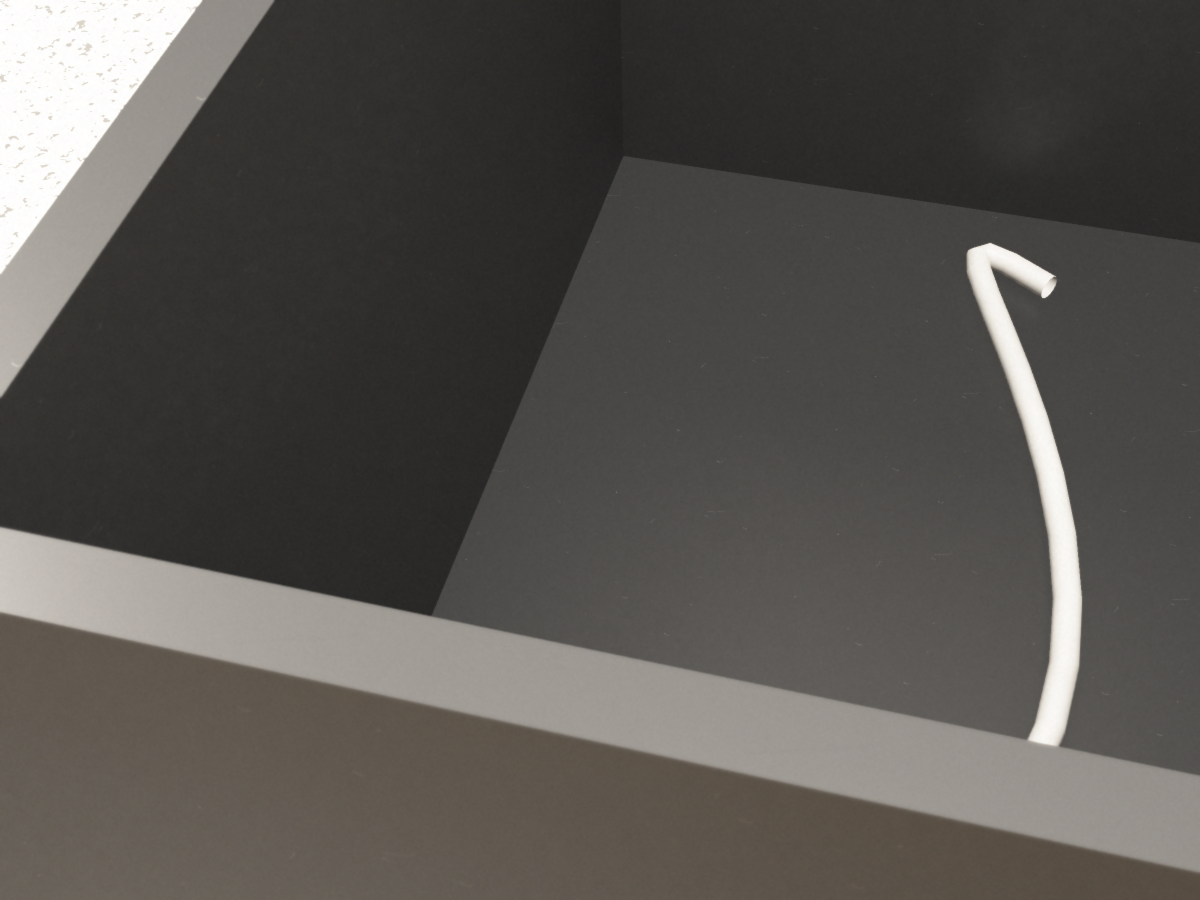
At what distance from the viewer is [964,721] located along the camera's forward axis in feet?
1.195

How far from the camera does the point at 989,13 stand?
430 mm

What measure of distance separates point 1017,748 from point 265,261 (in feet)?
0.470

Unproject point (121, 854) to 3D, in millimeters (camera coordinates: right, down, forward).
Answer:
(-57, 48, 211)

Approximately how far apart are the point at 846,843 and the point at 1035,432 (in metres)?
0.258

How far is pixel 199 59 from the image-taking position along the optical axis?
0.789 feet

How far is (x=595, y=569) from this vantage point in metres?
0.393

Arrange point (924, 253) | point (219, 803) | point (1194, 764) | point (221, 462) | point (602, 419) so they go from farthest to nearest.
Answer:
point (924, 253) → point (602, 419) → point (1194, 764) → point (221, 462) → point (219, 803)

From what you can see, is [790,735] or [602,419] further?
[602,419]

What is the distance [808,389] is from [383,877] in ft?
0.823

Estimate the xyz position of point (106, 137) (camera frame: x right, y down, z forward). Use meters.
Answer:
(-0.063, -0.040, 0.229)

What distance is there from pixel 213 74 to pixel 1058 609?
219mm

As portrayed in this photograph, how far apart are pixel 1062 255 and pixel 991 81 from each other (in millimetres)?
50

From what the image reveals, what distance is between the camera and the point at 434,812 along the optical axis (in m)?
0.184

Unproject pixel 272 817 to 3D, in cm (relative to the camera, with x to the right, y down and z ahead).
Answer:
(-3.6, 4.0, 19.4)

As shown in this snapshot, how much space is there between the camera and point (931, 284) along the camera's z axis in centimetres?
45.3

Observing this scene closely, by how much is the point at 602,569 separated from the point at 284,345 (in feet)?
0.439

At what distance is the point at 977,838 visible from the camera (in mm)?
161

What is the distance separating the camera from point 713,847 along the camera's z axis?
0.174 meters

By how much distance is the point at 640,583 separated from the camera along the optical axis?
1.280 feet

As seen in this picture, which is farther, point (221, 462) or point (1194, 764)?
point (1194, 764)

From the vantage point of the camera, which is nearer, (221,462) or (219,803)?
(219,803)

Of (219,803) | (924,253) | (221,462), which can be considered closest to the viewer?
(219,803)
